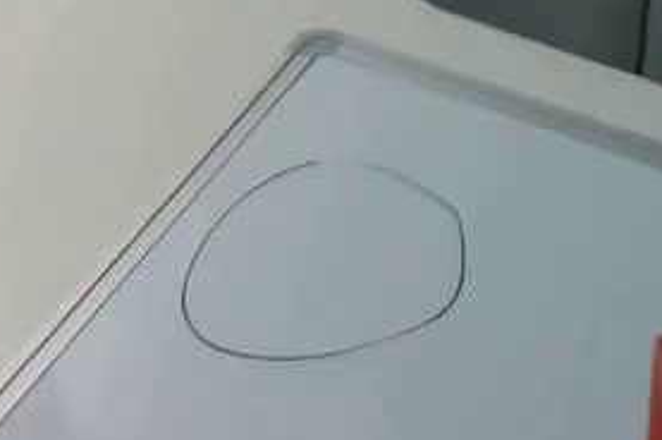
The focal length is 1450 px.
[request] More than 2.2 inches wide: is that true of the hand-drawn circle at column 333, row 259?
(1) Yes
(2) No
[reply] 1
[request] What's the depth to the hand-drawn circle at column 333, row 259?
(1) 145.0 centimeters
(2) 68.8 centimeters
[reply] 2
